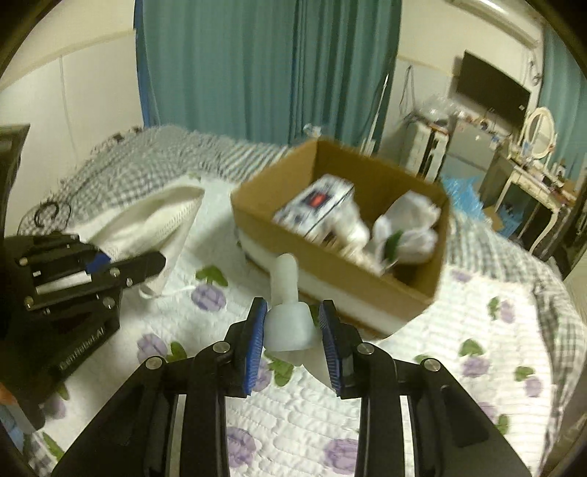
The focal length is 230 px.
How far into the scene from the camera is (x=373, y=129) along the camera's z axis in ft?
5.68

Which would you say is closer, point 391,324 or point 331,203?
point 391,324

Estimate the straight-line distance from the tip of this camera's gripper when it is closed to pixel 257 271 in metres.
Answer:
0.18

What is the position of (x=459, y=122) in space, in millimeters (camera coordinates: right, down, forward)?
(1178, -876, 1094)

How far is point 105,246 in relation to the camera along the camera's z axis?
111 mm

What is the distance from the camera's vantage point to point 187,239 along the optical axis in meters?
0.33

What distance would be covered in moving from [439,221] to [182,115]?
4.006 feet

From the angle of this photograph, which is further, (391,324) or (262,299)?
(391,324)

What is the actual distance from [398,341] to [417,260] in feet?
0.33

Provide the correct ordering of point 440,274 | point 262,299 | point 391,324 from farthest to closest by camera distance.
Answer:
point 391,324 > point 440,274 > point 262,299

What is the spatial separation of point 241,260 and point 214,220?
9.5cm

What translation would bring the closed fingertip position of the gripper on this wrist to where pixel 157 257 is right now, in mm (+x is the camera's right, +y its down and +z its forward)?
(-98, -29, 12)

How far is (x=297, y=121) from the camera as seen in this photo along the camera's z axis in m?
2.00

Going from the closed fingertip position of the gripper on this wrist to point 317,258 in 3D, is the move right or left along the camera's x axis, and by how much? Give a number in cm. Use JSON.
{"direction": "right", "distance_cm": 2.1}

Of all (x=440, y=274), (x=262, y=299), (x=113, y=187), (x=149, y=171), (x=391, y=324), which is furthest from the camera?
(x=149, y=171)

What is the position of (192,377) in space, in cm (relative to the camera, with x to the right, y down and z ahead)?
(-3.3, 4.3, 6.1)

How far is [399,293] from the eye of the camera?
0.17 metres

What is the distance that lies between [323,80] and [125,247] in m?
2.20

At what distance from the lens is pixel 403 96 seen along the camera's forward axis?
56.89 inches

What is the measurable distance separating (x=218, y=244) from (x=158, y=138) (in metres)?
0.57

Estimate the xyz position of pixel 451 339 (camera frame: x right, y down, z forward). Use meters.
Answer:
(0.214, 0.125, 0.231)

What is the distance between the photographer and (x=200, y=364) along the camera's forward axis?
0.223ft

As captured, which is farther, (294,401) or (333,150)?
(333,150)

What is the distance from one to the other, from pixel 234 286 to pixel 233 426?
17.5 cm

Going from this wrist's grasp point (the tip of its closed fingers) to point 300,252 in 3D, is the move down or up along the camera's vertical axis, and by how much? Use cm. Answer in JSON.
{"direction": "up", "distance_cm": 3.1}

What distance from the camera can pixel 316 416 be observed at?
17.6 centimetres

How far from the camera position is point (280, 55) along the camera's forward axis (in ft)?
4.52
